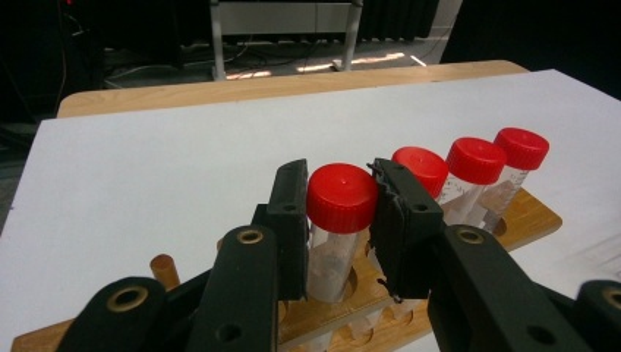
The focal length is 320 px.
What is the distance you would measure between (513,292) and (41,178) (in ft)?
1.102

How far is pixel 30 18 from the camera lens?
104.4 cm

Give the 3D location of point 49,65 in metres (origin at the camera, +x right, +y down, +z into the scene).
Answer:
(-0.947, -0.403, 1.141)

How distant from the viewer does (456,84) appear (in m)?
0.500

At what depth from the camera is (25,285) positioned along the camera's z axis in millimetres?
199

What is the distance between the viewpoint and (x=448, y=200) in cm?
13.4

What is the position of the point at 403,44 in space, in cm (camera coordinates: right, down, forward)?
(70.9, -101.1, 242.8)

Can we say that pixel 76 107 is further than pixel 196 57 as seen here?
No

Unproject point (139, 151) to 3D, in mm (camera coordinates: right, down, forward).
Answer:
(-163, -24, 303)

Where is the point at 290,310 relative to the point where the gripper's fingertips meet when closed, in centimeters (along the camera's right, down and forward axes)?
(-1.7, 4.1, 0.2)

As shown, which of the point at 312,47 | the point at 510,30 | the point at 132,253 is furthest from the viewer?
the point at 312,47

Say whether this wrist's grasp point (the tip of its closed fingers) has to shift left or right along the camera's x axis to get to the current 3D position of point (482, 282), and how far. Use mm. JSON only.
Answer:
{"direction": "right", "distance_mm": 22}

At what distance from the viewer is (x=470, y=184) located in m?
0.126

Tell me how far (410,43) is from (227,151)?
2544mm

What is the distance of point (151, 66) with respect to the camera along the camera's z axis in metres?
1.780

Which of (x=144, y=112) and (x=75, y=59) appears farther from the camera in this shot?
(x=75, y=59)

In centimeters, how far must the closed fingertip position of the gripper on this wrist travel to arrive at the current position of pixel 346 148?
23.2

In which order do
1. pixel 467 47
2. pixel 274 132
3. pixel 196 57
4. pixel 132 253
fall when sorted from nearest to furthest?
1. pixel 132 253
2. pixel 274 132
3. pixel 467 47
4. pixel 196 57

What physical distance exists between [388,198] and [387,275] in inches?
0.83

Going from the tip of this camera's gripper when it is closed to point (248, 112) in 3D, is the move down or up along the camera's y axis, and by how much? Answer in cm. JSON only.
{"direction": "up", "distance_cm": 8.3}

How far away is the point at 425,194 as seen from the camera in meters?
0.082

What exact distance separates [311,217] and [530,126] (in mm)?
449

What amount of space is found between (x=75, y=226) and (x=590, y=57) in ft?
4.606

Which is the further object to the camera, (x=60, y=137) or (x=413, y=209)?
(x=60, y=137)

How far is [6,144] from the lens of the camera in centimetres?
105.2

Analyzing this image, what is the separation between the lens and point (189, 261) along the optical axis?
222 mm

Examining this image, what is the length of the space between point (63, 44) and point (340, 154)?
1.291 meters
